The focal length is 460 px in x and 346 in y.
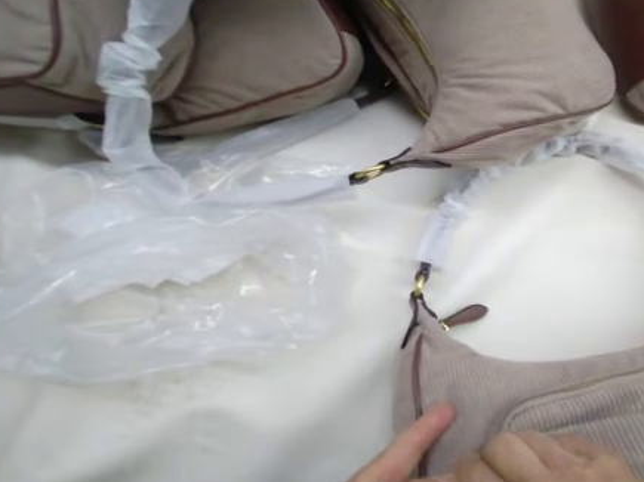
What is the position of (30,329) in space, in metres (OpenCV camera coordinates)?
(-0.173, 0.070, 0.364)

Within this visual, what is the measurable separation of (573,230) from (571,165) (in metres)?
0.086

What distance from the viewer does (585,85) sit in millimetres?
330

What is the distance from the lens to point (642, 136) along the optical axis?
15.94 inches

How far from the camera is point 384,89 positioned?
46.6cm

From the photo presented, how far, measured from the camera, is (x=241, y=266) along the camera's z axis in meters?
0.443

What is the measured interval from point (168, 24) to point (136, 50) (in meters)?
0.032

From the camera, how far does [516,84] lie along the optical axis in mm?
320

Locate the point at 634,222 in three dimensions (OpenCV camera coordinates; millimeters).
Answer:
(292, -20, 380)

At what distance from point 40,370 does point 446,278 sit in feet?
0.956

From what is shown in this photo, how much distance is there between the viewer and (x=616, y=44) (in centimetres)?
38.8

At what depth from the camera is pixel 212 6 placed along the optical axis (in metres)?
0.383

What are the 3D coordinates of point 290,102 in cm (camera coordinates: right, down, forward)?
(-2.8, -16.5, 42.7)

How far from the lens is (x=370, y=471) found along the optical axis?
0.267m

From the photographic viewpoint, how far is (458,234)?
411 millimetres

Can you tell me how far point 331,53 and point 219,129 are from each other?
0.147 m
